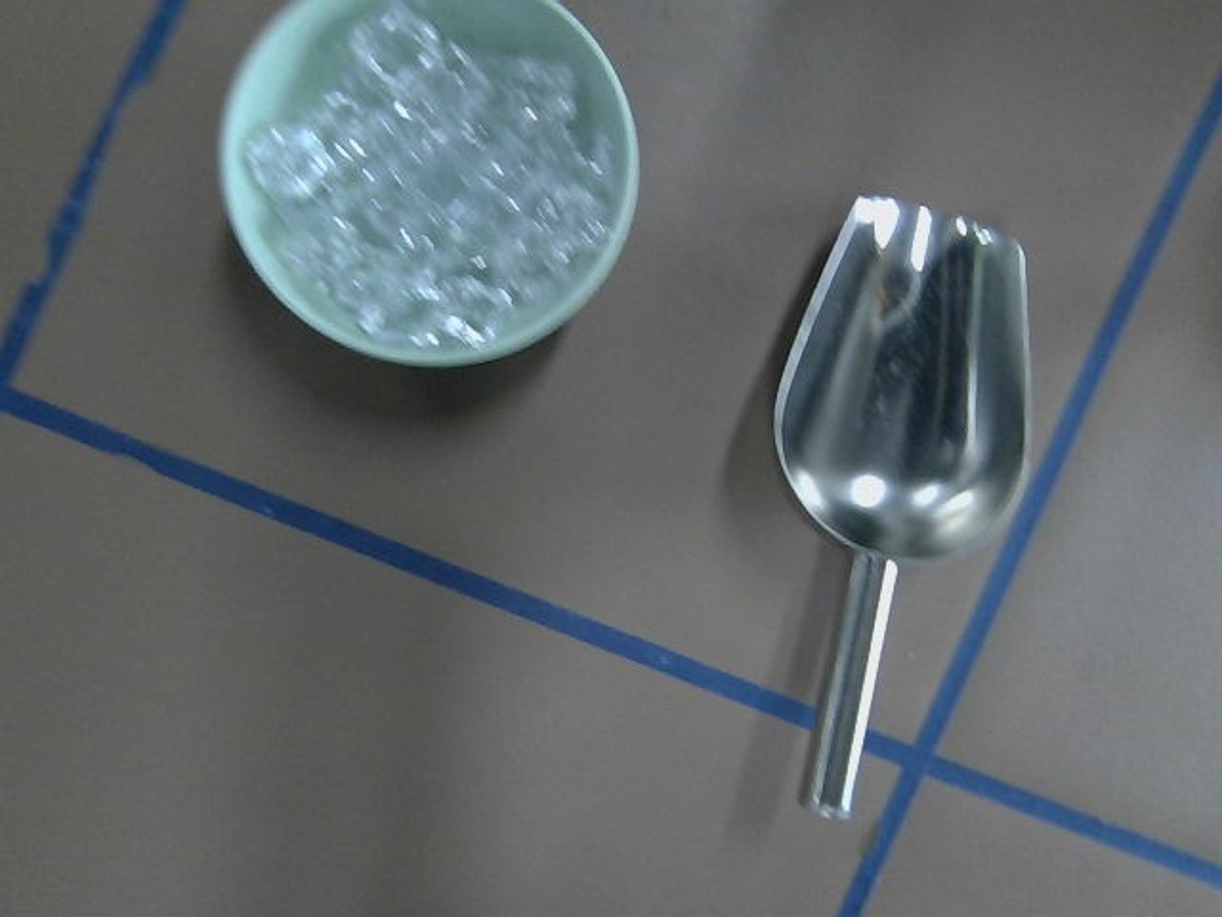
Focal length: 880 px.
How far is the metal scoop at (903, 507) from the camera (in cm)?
33.5
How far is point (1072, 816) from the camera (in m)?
0.38
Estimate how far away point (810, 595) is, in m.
0.37
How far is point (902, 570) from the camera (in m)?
0.37
